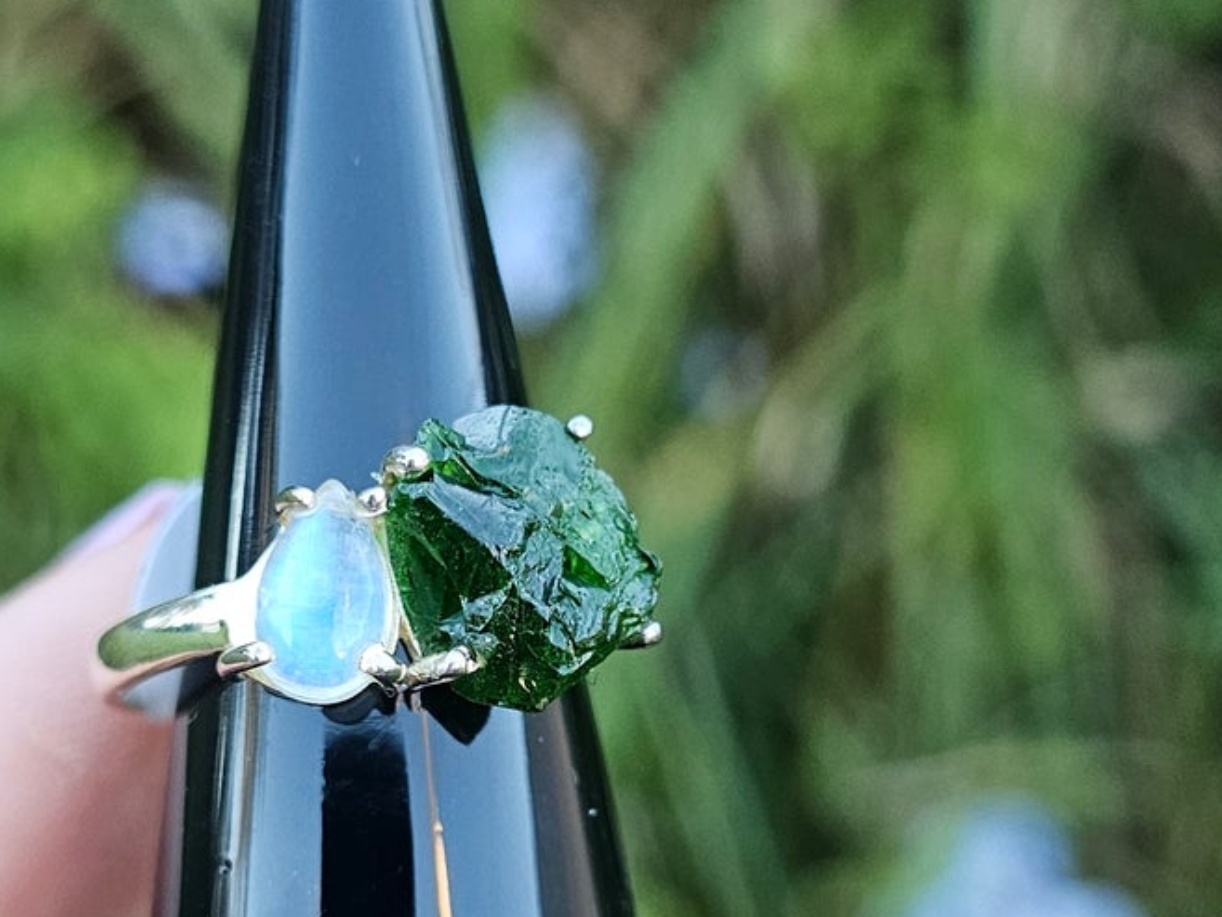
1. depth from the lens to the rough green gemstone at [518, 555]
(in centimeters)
11.7
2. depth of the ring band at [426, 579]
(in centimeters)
11.7
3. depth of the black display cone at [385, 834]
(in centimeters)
11.9
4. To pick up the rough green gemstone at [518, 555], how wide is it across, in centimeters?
1.1
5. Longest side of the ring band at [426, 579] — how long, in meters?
0.020
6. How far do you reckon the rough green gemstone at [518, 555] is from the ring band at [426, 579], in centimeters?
0.3
